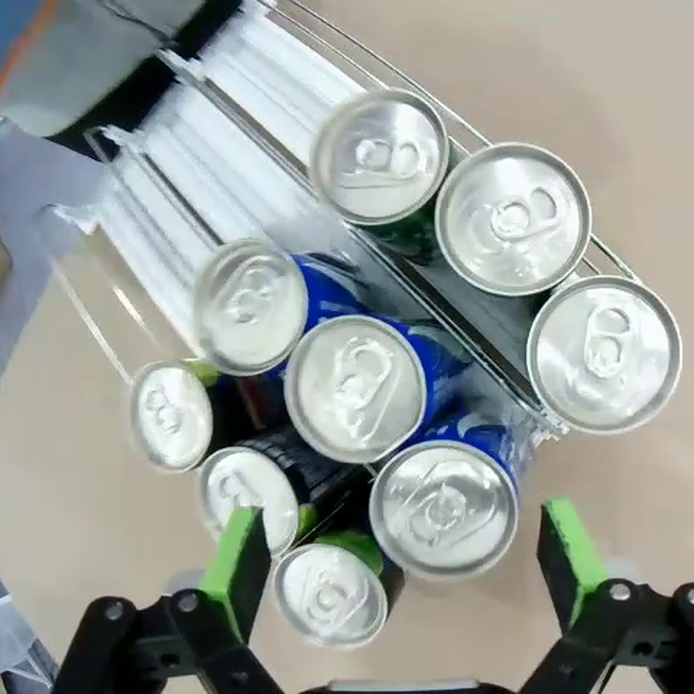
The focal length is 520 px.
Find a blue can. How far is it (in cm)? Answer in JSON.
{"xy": [262, 297], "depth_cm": 19.0}
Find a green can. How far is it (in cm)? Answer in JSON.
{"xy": [380, 159], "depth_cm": 17.5}
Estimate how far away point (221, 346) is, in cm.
19.4
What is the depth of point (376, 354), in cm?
17.7
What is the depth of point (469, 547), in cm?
17.4
